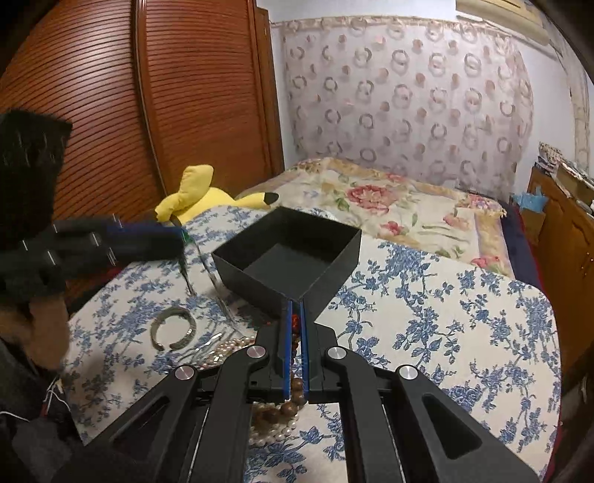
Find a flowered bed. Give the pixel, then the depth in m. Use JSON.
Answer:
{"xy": [390, 204], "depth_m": 1.007}

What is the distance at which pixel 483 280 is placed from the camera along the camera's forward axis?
235 mm

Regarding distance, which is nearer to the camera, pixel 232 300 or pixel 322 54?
pixel 232 300

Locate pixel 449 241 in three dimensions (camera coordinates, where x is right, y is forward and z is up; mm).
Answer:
(598, 746, 36)

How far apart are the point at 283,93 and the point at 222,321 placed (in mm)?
2335

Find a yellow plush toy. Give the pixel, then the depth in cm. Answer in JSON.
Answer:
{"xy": [208, 197], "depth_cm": 71.0}

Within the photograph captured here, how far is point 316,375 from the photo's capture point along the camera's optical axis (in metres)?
0.072

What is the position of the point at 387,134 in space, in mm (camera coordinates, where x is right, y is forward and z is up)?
(805, 1703, 1019)

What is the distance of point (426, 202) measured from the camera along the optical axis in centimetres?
100.8

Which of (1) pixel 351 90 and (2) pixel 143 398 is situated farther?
(1) pixel 351 90

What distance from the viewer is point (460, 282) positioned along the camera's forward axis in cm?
24.3

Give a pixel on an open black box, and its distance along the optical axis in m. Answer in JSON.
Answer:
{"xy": [293, 260], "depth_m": 0.316}

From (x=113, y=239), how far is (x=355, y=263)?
0.256m

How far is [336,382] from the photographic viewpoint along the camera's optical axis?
0.226 ft

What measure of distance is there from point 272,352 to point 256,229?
23.5 centimetres

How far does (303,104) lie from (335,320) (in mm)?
2251

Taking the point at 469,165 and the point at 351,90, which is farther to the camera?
the point at 351,90

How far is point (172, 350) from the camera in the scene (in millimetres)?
214

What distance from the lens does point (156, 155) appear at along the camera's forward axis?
0.727 metres

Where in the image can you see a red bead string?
(295,334)

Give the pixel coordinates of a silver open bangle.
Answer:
(173,327)

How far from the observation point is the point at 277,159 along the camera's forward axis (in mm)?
1515
